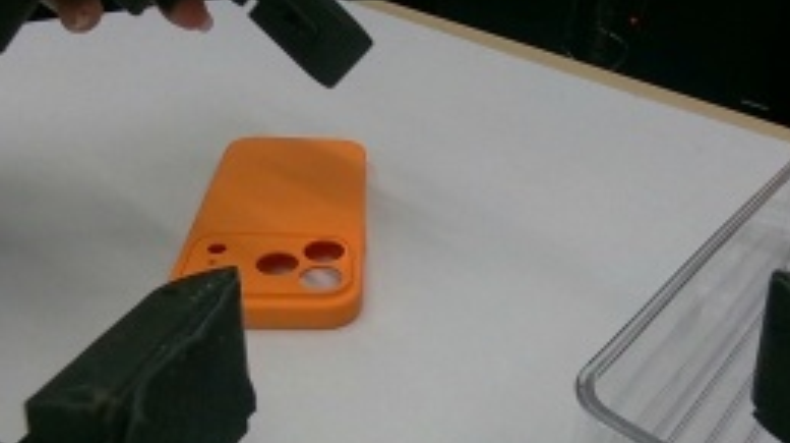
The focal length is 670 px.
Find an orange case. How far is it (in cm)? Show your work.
Location: (282, 212)
Edges: (190, 233), (364, 233)
Apparent size = 364 - 190 = 174 px
Real size ≈ 7.4 cm
Distance from the camera = focal length * real size / apparent size = 670 * 7.4 / 174 = 28.5 cm
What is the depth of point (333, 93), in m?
0.460
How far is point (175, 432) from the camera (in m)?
0.071
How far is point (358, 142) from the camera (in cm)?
39.9
